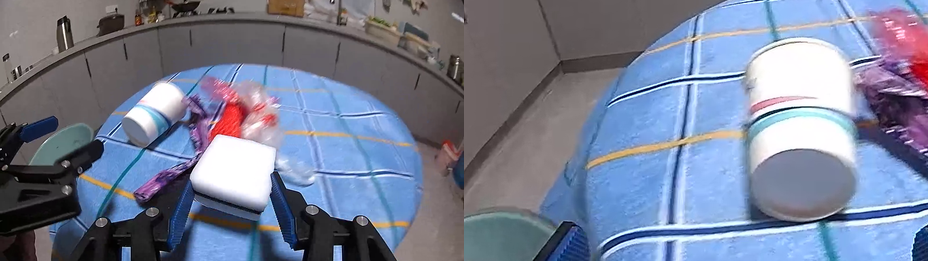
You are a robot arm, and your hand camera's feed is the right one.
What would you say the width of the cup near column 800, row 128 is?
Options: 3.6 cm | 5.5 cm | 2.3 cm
5.5 cm
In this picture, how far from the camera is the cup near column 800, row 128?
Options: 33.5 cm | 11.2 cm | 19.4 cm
19.4 cm
